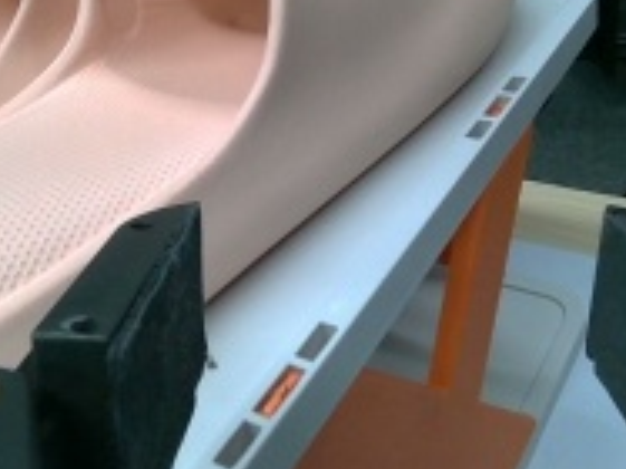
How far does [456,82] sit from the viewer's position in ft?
0.690

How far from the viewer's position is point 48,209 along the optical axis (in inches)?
5.94

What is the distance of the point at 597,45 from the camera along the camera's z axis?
1608mm

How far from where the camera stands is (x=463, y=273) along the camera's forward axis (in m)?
0.203

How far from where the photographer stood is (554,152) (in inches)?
64.72

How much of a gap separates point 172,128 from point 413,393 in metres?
0.090

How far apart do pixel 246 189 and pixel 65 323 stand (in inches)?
3.68

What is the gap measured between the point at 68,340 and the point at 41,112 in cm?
14.4

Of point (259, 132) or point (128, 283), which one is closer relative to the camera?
point (128, 283)

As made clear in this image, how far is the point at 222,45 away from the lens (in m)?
0.237

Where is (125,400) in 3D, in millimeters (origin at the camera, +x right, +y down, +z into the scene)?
(-18, 16, 71)

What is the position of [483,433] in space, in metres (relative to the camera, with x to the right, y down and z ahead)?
(0.057, 0.067, 0.246)

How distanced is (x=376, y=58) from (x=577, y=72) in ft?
6.162

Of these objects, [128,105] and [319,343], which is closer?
[319,343]

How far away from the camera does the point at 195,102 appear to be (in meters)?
0.194

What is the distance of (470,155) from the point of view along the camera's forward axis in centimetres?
18.7

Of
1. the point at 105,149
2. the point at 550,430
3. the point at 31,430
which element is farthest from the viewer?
the point at 550,430

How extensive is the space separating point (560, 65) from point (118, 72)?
0.453 ft

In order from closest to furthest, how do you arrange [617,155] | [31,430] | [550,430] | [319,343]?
[31,430], [319,343], [550,430], [617,155]

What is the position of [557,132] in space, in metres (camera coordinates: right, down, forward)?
(0.577, -0.242, 1.696)

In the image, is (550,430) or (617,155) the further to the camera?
(617,155)

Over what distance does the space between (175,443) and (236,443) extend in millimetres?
46

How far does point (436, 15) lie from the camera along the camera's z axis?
0.654 feet
